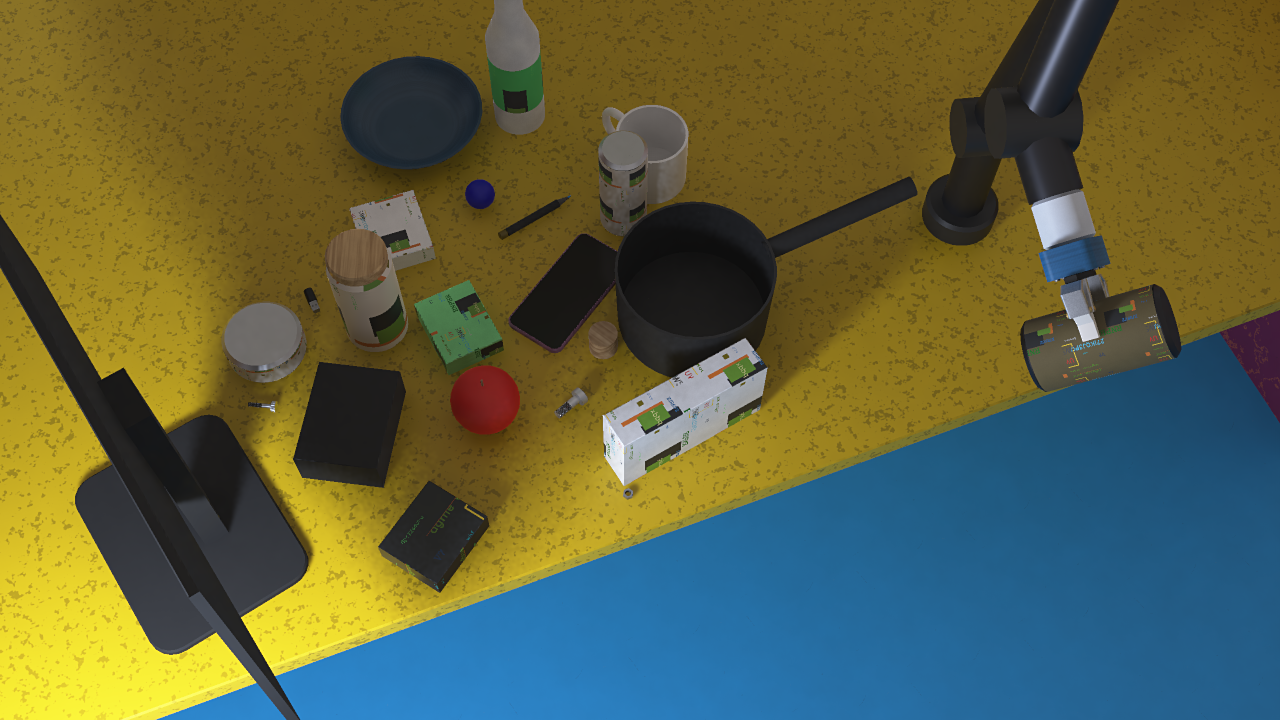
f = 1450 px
Question: depth from camera for the ball @ (x=480, y=194)
a. 1.6 meters b. 2.9 meters
Answer: a

Question: When you look at this photo, can you tell me which of the two, the can @ (x=1118, y=346) or pixel (x=658, y=276), is positioned farther away from the camera that took it?
a. the can @ (x=1118, y=346) b. pixel (x=658, y=276)
Answer: b

Question: camera to the box @ (x=350, y=424) distance pls
a. 0.3 meters b. 0.5 meters c. 0.9 meters d. 1.5 meters
Answer: d

Question: Quick one: pixel (x=1099, y=511) nearer the lens than pixel (x=586, y=305)?
a. No b. Yes
Answer: a

Question: How far does the camera sit from pixel (x=441, y=70)?
a. 1.7 meters b. 4.9 meters c. 8.2 meters d. 2.9 meters
Answer: a

